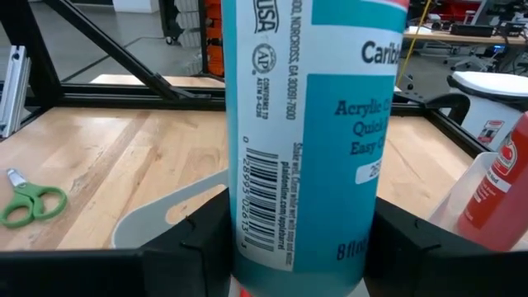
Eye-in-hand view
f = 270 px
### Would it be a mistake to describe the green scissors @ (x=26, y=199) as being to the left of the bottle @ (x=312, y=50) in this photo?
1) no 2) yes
1)

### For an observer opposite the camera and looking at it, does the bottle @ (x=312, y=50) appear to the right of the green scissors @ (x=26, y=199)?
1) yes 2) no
2)

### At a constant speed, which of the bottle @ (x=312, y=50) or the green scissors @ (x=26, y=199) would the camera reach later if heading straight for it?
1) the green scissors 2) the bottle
1)

